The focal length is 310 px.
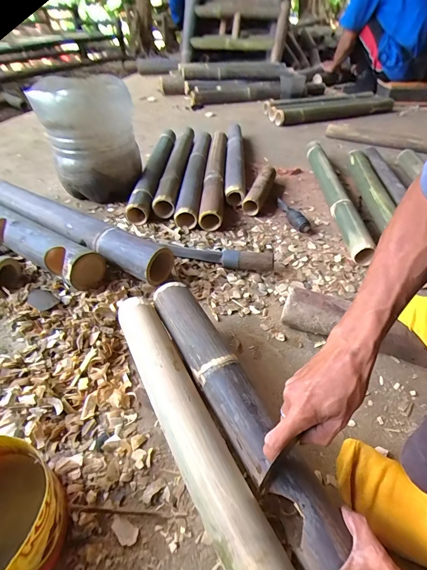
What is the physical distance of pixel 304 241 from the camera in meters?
0.744

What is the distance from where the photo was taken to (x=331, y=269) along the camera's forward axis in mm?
676

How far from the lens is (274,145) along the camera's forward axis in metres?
1.171

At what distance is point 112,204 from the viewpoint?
2.864 feet

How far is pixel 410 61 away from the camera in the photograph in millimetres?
1291

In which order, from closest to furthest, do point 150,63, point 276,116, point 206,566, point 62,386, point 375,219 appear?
point 206,566, point 62,386, point 375,219, point 276,116, point 150,63

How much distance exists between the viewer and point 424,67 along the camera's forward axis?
1.314 metres

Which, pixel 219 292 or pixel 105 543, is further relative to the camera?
pixel 219 292

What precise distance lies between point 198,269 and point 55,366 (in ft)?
1.050

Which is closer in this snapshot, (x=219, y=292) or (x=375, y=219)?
(x=219, y=292)

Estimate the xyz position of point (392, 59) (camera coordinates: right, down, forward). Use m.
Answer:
(0.770, -0.967, 1.351)

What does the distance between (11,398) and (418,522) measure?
20.51 inches

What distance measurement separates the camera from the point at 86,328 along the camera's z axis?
0.532 m

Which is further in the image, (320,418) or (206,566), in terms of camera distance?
(206,566)

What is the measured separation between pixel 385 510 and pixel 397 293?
9.57 inches

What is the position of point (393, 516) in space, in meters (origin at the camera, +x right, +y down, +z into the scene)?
(0.197, 0.252, 0.343)

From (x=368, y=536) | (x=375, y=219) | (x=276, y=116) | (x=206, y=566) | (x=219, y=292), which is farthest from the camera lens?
(x=276, y=116)

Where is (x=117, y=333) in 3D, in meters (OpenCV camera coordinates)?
(-0.168, 0.084, 0.550)

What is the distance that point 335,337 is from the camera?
0.335 m

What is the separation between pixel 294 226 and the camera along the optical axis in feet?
2.490

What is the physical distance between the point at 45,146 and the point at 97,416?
1.247m

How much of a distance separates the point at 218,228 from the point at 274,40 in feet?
4.767

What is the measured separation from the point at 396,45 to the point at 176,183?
1.171 metres
